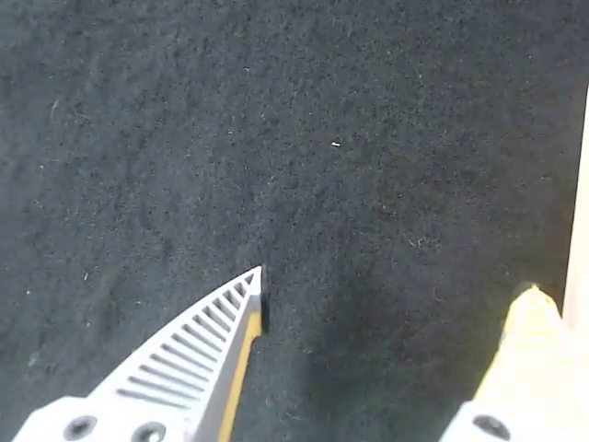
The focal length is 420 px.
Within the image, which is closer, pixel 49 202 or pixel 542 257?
pixel 542 257

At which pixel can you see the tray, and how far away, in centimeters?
(580, 231), 14.5 centimeters

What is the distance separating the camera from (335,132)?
0.168m

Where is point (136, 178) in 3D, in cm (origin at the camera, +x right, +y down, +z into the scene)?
(-6.1, -1.5, 17.3)

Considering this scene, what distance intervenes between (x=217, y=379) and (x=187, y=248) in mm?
81

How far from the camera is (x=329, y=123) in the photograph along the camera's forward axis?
16.9cm

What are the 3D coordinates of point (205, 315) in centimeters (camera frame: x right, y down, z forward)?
(-2.0, 2.5, 10.6)

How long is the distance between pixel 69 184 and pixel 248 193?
7.6 cm

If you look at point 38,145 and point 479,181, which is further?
point 38,145

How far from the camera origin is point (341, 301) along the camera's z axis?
5.88 inches

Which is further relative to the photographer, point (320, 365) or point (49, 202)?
point (49, 202)

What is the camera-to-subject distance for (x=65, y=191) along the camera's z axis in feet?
0.573

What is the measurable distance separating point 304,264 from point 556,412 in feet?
0.296

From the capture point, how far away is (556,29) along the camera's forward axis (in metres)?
0.170

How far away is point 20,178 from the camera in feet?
0.588

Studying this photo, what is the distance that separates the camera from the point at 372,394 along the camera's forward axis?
0.140 m

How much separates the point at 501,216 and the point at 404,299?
0.046m

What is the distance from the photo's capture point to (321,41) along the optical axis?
0.592 feet
